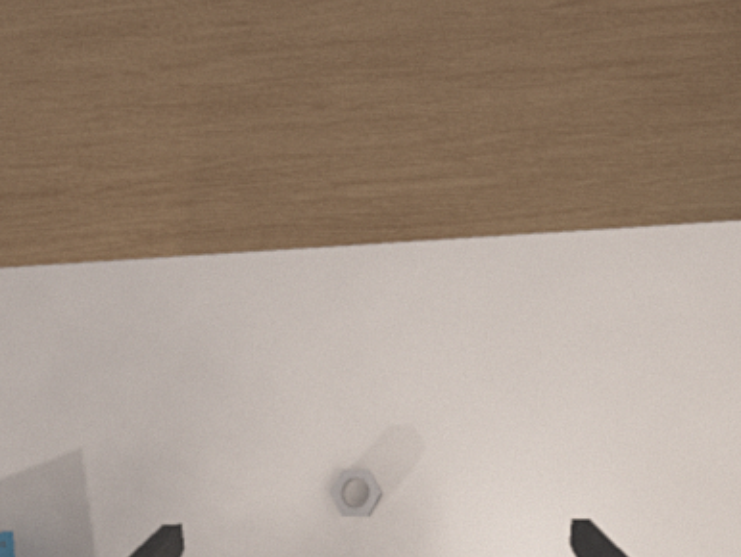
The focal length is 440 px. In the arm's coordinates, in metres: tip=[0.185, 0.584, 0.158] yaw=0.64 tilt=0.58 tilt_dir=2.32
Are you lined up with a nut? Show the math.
Nut: pixel (344, 483)
Spot straight below the gripper: (402, 522)
Offset right in the picture ≈ -0.033 m
Offset up in the picture ≈ 0.022 m
Picture right, in the arm's axes = (cos(yaw), sin(yaw)) = (cos(0.64), sin(0.64)) = (0.802, 0.597)
Picture up, in the arm's axes = (-sin(yaw), cos(yaw)) = (-0.597, 0.802)
Move = offset right * picture right + offset up * picture up = -0.033 * (0.802, 0.597) + 0.022 * (-0.597, 0.802) = (-0.040, -0.002) m
Goal = tip + move = (0.185, 0.584) + (-0.040, -0.002) = (0.145, 0.582) m
Length of the move = sqrt((-0.040)^2 + (-0.002)^2) = 0.040 m
Lined up (within 0.02 m)? 0.040 >= 0.02, so no
